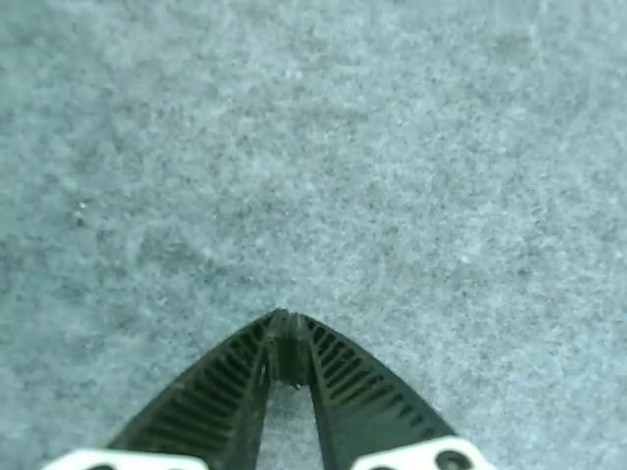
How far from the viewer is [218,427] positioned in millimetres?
83

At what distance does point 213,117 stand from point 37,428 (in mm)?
96

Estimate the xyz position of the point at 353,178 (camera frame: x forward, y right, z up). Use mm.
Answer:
(131, 9, 17)

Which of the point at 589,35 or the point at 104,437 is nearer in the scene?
the point at 104,437

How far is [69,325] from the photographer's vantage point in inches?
4.67

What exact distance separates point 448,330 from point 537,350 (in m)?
0.029

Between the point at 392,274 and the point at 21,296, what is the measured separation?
0.102 meters

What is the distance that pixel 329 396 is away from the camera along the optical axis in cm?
9.0

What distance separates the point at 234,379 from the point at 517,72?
0.400 ft

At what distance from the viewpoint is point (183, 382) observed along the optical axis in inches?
3.60

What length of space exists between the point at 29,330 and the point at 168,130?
6.5cm

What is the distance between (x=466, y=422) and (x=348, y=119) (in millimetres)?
96

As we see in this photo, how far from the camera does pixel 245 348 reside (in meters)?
0.104

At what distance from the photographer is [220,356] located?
3.94 inches

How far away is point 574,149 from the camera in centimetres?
14.0

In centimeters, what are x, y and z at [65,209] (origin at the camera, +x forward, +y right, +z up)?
(12.0, -7.0, 0.7)

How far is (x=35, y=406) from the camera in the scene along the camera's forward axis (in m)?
0.116

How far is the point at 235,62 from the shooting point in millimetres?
127

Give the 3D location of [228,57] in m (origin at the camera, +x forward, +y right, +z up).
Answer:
(0.127, -0.027, 0.051)
